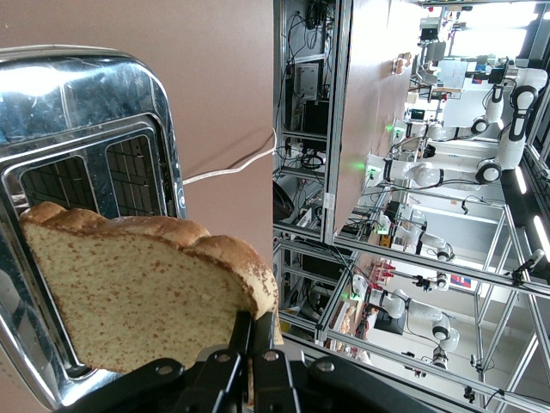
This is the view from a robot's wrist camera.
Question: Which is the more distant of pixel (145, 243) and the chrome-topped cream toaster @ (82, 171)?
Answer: chrome-topped cream toaster @ (82, 171)

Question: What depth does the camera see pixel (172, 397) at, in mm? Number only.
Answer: 105

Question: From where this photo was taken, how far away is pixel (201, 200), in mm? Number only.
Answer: 610

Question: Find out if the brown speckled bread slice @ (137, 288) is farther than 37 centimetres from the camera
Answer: nope

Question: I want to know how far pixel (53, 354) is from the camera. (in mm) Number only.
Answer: 206

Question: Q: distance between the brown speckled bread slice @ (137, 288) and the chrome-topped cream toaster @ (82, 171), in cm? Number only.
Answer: 8.4

